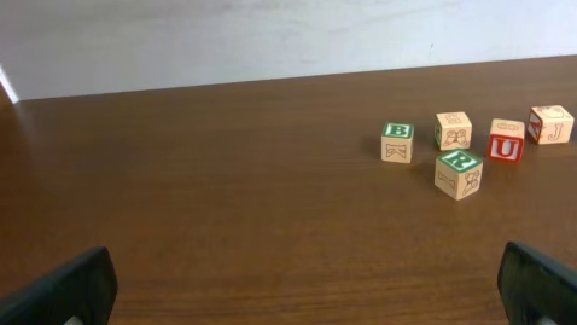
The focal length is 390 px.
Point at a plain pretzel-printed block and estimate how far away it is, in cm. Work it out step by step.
Location: (452, 121)
Edges: (435, 131), (471, 131)
Span in pixels = 471 - 435 = 36 px
Physical span ~ 3.6 cm
Depth = focal length * physical span / span in pixels = 390 * 3.6 / 36 = 39.0 cm
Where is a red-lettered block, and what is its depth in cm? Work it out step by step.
Location: (508, 132)
Edges: (504, 160), (509, 121)
Span in pixels = sqrt((509 - 504)**2 + (160 - 121)**2) = 39 px
Physical span ~ 4.0 cm
Depth = focal length * physical span / span in pixels = 390 * 4.0 / 39 = 40.0 cm
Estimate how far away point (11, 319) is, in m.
0.062
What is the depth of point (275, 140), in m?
0.469
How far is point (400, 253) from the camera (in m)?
0.306
